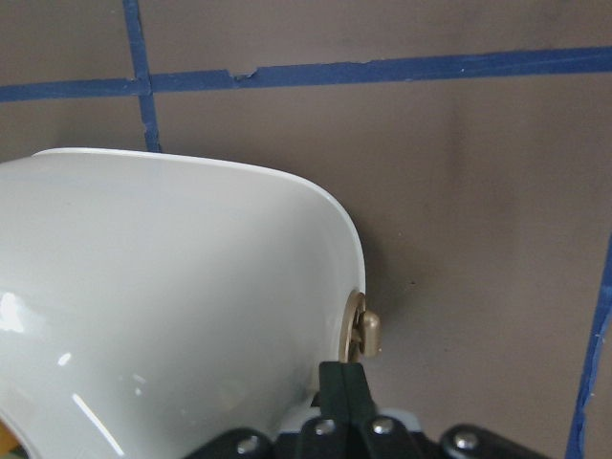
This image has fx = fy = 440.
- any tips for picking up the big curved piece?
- Grip it gently by an edge, since the smooth curved surface could slip.
- The beige knob located at (363, 324): more than 8cm from the lens or not?
- yep
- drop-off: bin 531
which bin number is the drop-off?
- bin 531
- Is point (227, 413) at less than 29cm from the camera?
- yep
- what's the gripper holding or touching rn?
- maybe the white curved object, contact unclear
- How far away from the viewer does point (448, 164) sit?
- 21.1cm
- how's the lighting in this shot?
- It's fairly dim overall, with a few bright reflections on the glossy surface.
- The beige knob located at (363, 324) from point (227, 413), distance?
- 8.4cm
